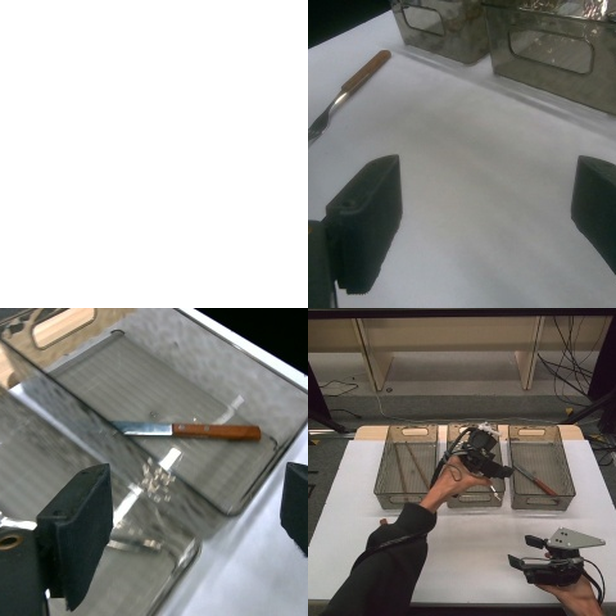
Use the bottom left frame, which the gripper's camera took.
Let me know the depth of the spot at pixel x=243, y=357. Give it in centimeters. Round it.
The depth is 27 centimeters.

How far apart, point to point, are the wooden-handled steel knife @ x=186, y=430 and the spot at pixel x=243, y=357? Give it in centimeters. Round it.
Estimated: 9 centimeters.

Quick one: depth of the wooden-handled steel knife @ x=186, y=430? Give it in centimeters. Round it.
Its depth is about 30 centimeters.

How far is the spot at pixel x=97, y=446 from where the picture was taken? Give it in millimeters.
The camera is 269 millimeters from the spot at pixel x=97, y=446.

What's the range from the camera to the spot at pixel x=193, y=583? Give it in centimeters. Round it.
It's about 23 centimeters away.

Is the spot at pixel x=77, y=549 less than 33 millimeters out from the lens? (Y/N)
N

